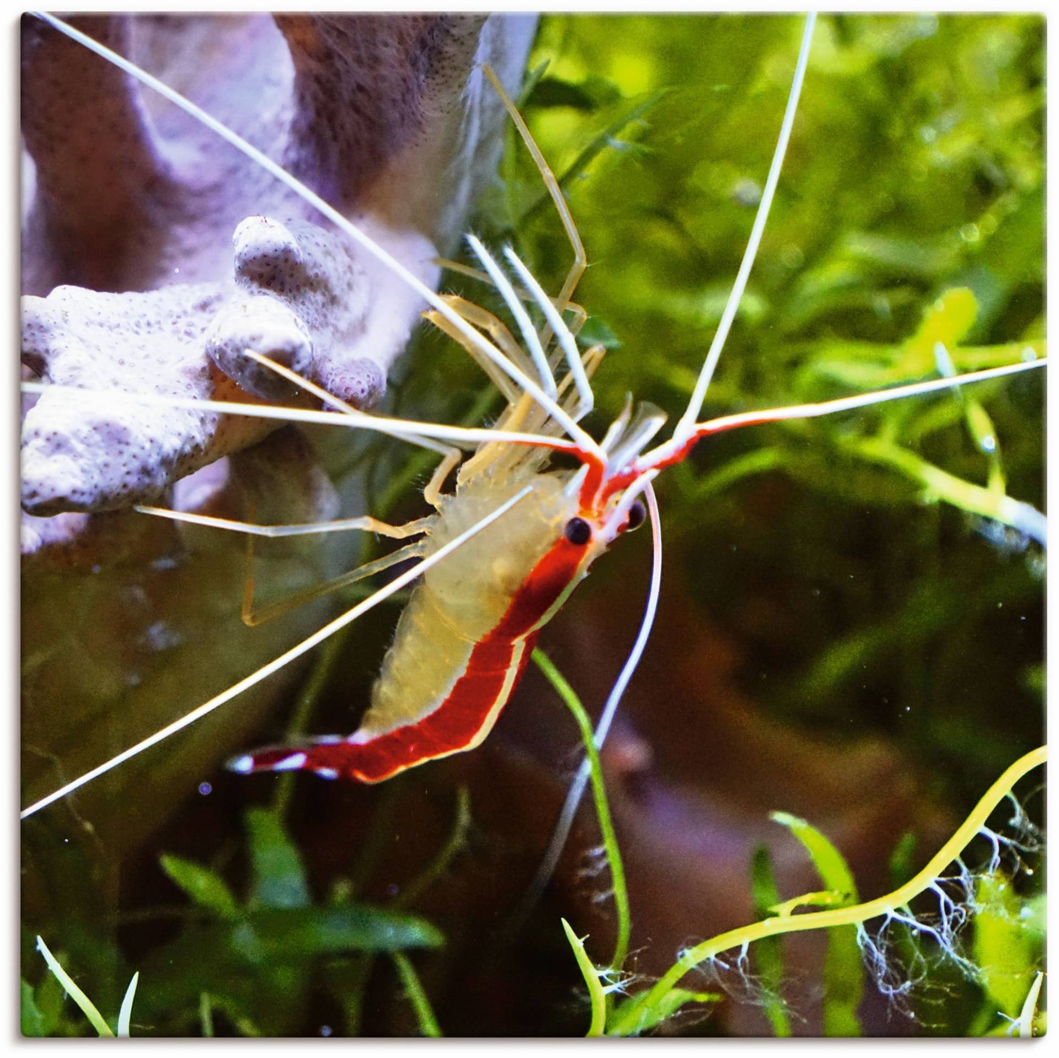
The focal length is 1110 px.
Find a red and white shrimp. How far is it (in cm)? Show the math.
Position in the image: (490, 505)
Edge pixels: (22, 816), (808, 23)
Span in pixels = sqrt((808 - 22)^2 + (816 - 23)^2) = 1117 px
Real span: about 11.0 cm
Distance from the camera = focal length * real span / span in pixels = 1110 * 11.0 / 1117 = 10.9 cm
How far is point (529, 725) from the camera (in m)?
0.115
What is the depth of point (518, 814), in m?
0.116
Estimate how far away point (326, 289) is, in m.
0.098
